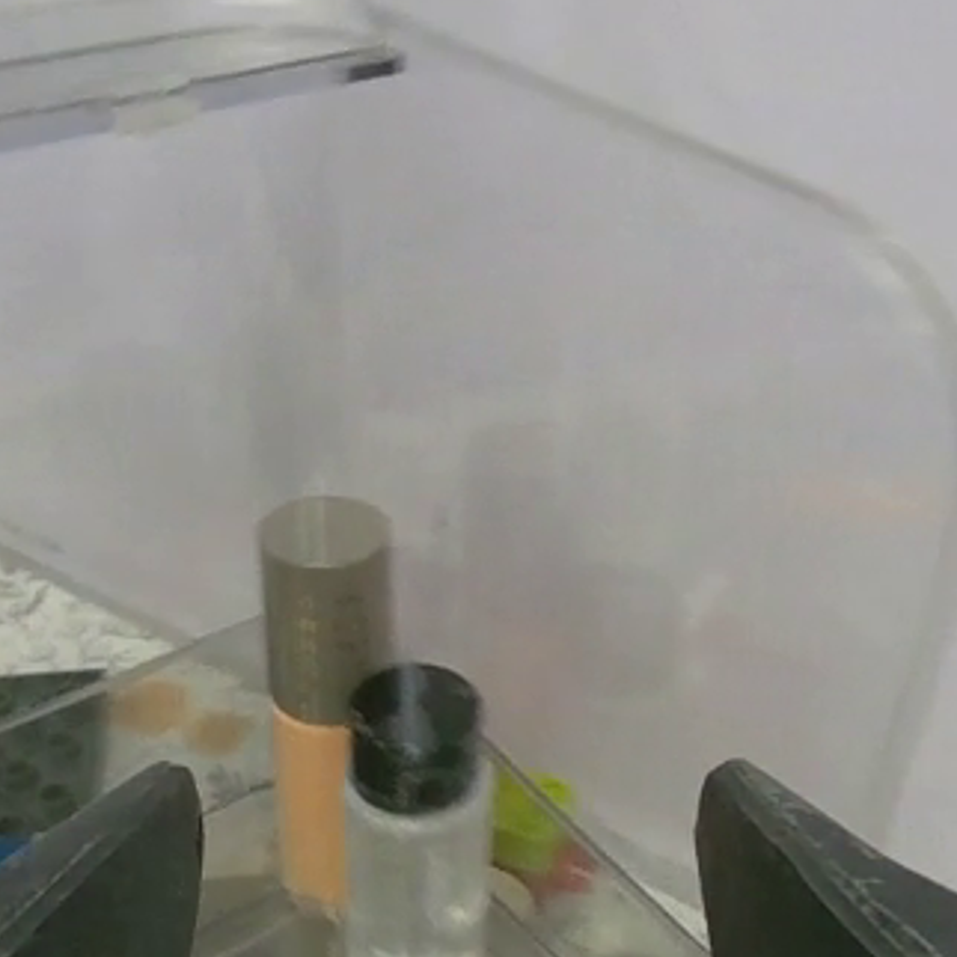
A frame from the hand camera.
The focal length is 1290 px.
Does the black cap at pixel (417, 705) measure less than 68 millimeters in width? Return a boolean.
True
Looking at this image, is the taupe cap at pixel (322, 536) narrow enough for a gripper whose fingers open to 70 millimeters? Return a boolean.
True
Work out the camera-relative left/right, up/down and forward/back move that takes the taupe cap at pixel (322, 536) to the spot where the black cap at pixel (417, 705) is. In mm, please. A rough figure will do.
22 millimeters right, 38 millimeters down, 5 millimeters back.
